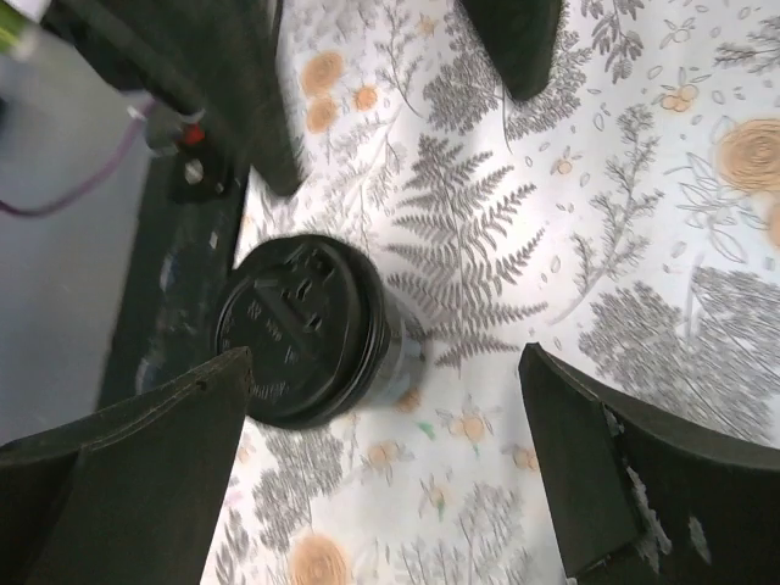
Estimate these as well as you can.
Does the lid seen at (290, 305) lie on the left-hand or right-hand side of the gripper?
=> Left
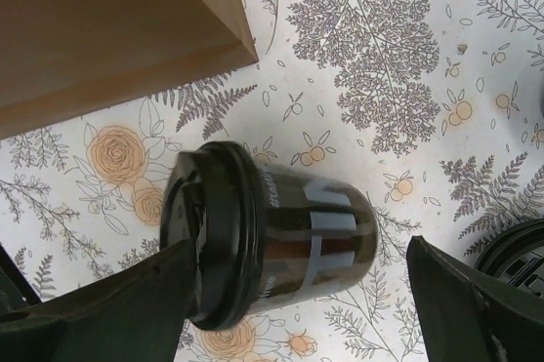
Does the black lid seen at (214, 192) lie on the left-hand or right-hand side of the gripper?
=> Left
